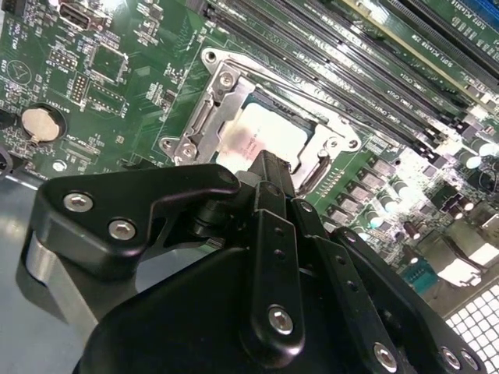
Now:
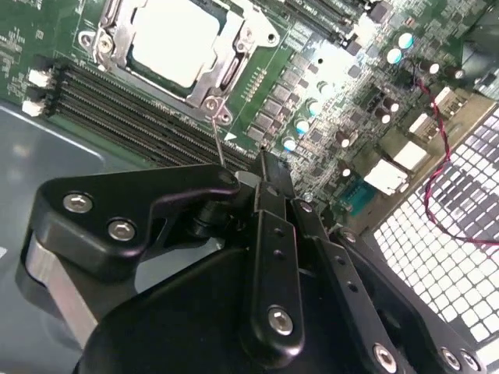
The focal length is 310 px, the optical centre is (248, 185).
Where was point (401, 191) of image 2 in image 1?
[473, 284]
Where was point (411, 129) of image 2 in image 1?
[484, 225]
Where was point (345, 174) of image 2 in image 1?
[412, 261]
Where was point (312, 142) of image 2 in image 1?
[380, 231]
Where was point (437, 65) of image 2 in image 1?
out of view
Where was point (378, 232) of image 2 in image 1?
[449, 322]
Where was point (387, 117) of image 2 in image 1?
[461, 214]
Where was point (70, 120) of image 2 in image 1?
hidden
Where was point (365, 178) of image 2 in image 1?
[438, 273]
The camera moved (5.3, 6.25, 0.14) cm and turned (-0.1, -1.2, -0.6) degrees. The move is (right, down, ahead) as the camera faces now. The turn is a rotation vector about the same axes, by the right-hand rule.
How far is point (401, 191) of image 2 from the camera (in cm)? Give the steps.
In image 1: (473, 284)
Lens distortion: small
Corrected for the turn = (473, 284) rotated by (0.1, 1.2, 0.6) degrees = (482, 287)
Shift in y = 287 - 191 = 96 px
Pixels from centre = 287 - 185 = 102 px
Depth = (focal length · move down - pixels from centre · move ahead) / shift = (310 · 6.25 - 102 · 0.14) / 96 = (1937.5 - 14.28) / 96 = 1923.22 / 96 = 20.0 cm
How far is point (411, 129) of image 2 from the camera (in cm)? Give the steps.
In image 1: (484, 225)
Lens distortion: small
Corrected for the turn = (484, 225) rotated by (0.1, 1.2, 0.6) degrees = (494, 228)
Shift in y = 228 - 129 = 99 px
Pixels from centre = 228 - 185 = 43 px
Depth = (focal length · move down - pixels from centre · move ahead) / shift = (310 · 6.25 - 43 · 0.14) / 99 = (1937.5 - 6.02) / 99 = 1931.48 / 99 = 19.5 cm
